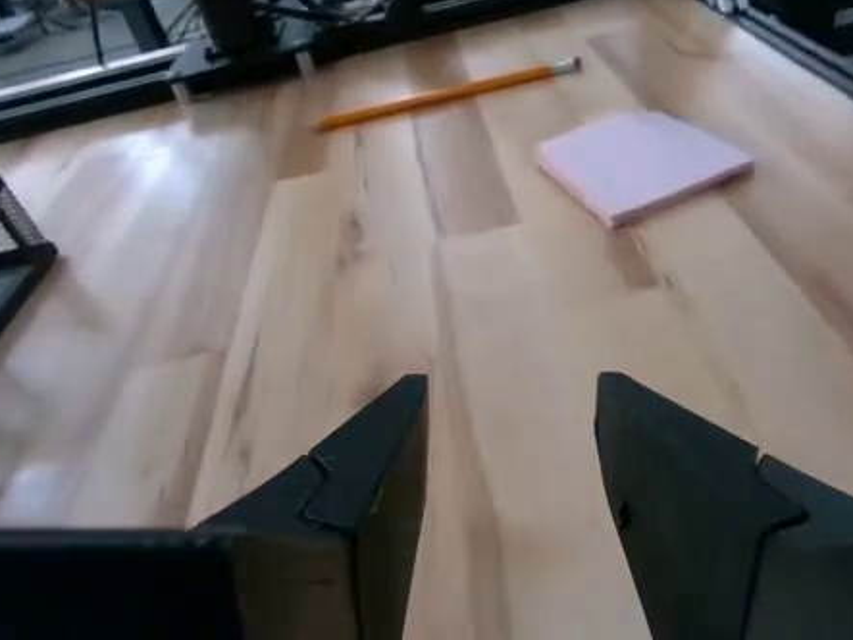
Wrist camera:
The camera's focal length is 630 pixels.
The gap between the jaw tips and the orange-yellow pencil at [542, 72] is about 35.3 cm.
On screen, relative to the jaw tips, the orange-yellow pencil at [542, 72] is higher.
